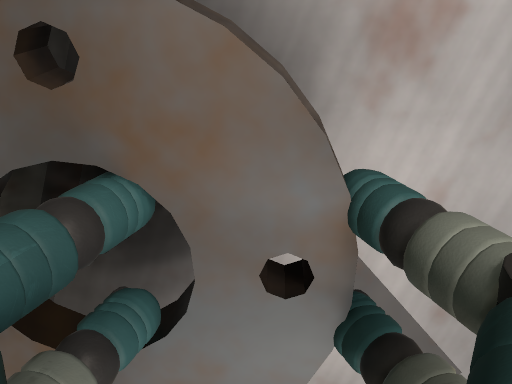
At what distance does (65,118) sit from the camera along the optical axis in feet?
0.338

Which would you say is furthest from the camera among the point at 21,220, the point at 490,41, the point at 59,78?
the point at 490,41

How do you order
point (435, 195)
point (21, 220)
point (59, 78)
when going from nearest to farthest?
point (21, 220) < point (59, 78) < point (435, 195)

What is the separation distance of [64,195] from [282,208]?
0.160 feet

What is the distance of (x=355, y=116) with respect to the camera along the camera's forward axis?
6.36 inches

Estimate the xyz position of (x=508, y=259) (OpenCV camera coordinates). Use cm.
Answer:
(4.1, 1.1, 7.6)

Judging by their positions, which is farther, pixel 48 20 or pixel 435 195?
pixel 435 195

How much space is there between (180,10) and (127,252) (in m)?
0.115

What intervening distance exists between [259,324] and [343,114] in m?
0.078

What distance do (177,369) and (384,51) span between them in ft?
0.383

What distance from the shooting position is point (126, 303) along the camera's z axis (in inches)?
4.91

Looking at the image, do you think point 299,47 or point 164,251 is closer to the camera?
point 299,47

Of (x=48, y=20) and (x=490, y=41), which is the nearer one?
(x=48, y=20)

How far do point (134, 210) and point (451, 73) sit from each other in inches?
4.44

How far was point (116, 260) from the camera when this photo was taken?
187 mm

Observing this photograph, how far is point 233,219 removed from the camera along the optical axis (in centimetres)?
11.2

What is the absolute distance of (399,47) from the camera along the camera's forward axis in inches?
5.98

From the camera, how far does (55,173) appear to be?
0.171 meters

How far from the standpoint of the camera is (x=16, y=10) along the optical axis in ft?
0.309

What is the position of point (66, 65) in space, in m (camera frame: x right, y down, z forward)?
(-0.063, -0.042, 0.155)

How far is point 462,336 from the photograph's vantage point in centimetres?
20.1

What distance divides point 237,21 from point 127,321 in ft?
0.315

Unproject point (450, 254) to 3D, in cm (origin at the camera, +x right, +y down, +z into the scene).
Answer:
(3.5, 1.1, 8.4)
